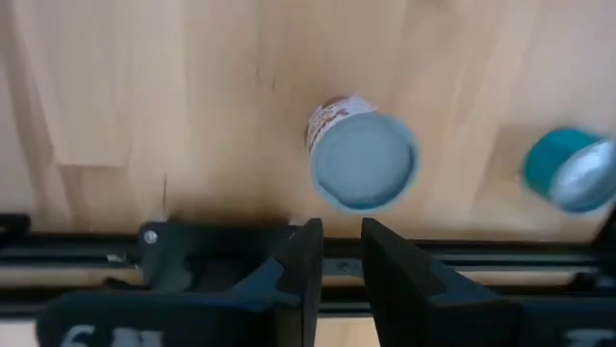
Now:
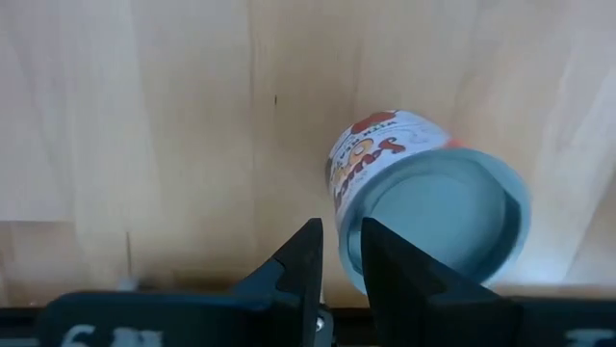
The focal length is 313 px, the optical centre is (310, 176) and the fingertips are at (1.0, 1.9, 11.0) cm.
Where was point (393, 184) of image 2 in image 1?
[341, 135]
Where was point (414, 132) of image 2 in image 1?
[356, 106]
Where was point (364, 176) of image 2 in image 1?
[325, 129]
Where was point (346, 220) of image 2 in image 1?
[314, 158]
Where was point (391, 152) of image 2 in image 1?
[341, 115]
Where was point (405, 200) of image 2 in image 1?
[352, 145]
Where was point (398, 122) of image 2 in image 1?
[349, 102]
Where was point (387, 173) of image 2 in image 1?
[338, 127]
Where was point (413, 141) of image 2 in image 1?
[355, 109]
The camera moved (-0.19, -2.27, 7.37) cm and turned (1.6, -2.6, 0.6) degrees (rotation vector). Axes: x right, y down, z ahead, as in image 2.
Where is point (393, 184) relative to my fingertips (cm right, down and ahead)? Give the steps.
Same point in image 1: (341, 135)
Lens distortion: small
Corrected for the turn = (341, 135) rotated by (-1.6, 2.6, -0.6) degrees = (355, 143)
Shift in y = 143 − 184 = -41 px
Pixels from centre = 143 − 176 = -33 px
Depth = (focal length × move down − pixels from centre × move ahead) / shift = (313 × (-2.27) − (-33) × 7.37) / (-41) = (-710.51 − (-243.21)) / (-41) = -467.3 / (-41) = 11.4 cm
Right of the camera = (x − centre x) × depth / focal length = (393 − 310) × 11.4 / 313 = 3.0 cm
Down from the camera = (y − centre y) × depth / focal length = (184 − 176) × 11.4 / 313 = 0.3 cm
From the fingertips = (right, down, depth) − fingertips = (3.0, 0.3, 11.4) − (1.0, 1.9, 11.0) = (2.0, -1.6, 0.4) cm
Is that point where the fingertips would close? maybe
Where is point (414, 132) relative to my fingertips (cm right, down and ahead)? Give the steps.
Same point in image 1: (356, 106)
Lens distortion: small
Corrected for the turn = (356, 106) rotated by (-1.6, 2.6, -0.6) degrees = (370, 114)
Shift in x = 370 − 414 = -44 px
Pixels from centre = 370 − 310 = 60 px
Depth = (focal length × move right − pixels from centre × move ahead) / shift = (313 × (-0.19) − 60 × 7.37) / (-44) = (-59.47 − 442.2) / (-44) = -501.67 / (-44) = 11.4 cm
Right of the camera = (x − centre x) × depth / focal length = (414 − 310) × 11.4 / 313 = 3.8 cm
Down from the camera = (y − centre y) × depth / focal length = (132 − 176) × 11.4 / 313 = -1.6 cm
From the fingertips = (right, down, depth) − fingertips = (3.8, -1.6, 11.4) − (1.0, 1.9, 11.0) = (2.8, -3.5, 0.4) cm
Is that point where the fingertips would close? no
